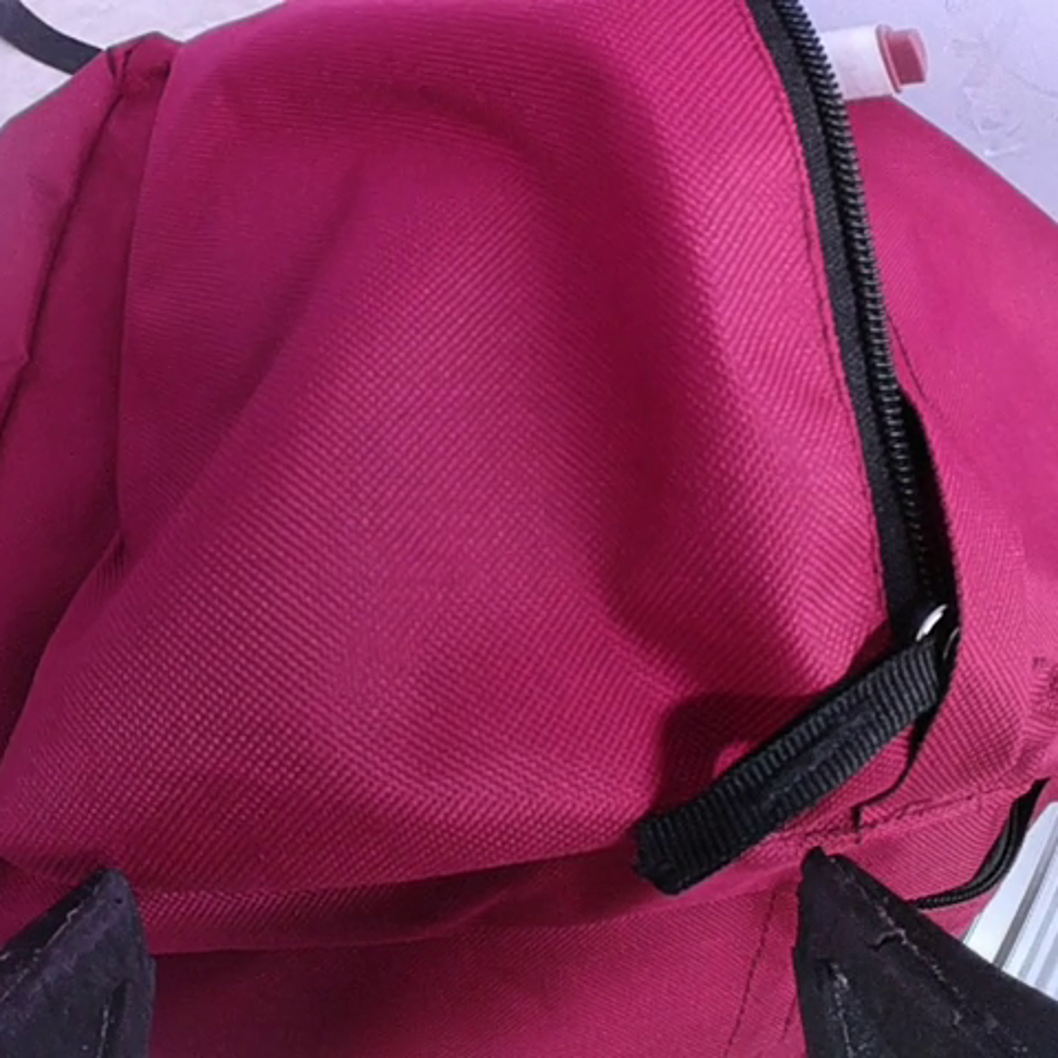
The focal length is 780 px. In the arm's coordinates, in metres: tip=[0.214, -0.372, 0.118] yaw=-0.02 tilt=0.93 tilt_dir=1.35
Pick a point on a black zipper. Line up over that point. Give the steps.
Black zipper: pixel (856, 331)
Going straight down, the gripper lands at: (425, 908)
Gap right in the picture ≈ 0.040 m
Gap up in the picture ≈ 0.066 m
Picture right, in the arm's axes = (cos(yaw), sin(yaw)) = (cos(-0.02), sin(-0.02)) = (1.000, -0.020)
Picture up, in the arm's axes = (-sin(yaw), cos(yaw)) = (0.020, 1.000)
Move = gap right * picture right + gap up * picture up = 0.040 * (1.000, -0.020) + 0.066 * (0.020, 1.000) = (0.041, 0.065) m
Goal = tip + move = (0.214, -0.372) + (0.041, 0.065) = (0.255, -0.307) m
Length of the move = sqrt(0.041^2 + 0.065^2) = 0.077 m
Lined up before the move (within 0.02 m)? 0.077 >= 0.02, so no
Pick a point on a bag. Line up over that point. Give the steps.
Bag: pixel (413, 439)
Going straight down, the gripper lands at: (425, 908)
Gap right in the picture ≈ -0.012 m
Gap up in the picture ≈ 0.059 m
Picture right, in the arm's axes = (cos(yaw), sin(yaw)) = (cos(-0.02), sin(-0.02)) = (1.000, -0.020)
Picture up, in the arm's axes = (-sin(yaw), cos(yaw)) = (0.020, 1.000)
Move = gap right * picture right + gap up * picture up = -0.012 * (1.000, -0.020) + 0.059 * (0.020, 1.000) = (-0.011, 0.059) m
Goal = tip + move = (0.214, -0.372) + (-0.011, 0.059) = (0.203, -0.313) m
Length of the move = sqrt((-0.011)^2 + 0.059^2) = 0.060 m
Lined up before the move (within 0.02 m)? 0.060 >= 0.02, so no
